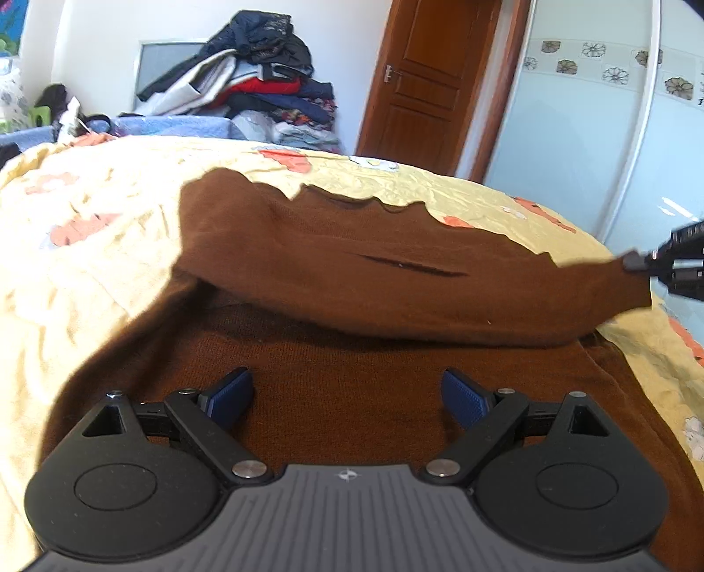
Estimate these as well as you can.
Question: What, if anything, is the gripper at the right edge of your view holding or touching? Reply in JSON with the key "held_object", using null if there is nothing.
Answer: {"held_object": "brown garment"}

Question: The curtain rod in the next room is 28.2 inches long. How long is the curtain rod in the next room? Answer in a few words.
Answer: 28.2 inches

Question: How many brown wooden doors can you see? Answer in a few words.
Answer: One door.

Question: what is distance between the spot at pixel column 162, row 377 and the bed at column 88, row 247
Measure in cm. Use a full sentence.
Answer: As the crow flies, the spot at pixel column 162, row 377 to the bed at column 88, row 247 is 16.6 centimeters.

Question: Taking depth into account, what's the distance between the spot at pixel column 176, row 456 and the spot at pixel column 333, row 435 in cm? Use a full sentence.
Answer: distance from the spot at pixel column 176, row 456 to the spot at pixel column 333, row 435 is roughly 8.0 centimeters

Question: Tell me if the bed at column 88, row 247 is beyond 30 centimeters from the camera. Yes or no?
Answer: No

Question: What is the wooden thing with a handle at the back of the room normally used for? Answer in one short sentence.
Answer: It is used to close off or give access to a room.

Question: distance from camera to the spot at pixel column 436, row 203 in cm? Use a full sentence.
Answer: Measured from the camera, the spot at pixel column 436, row 203 is 49.0 centimeters away.

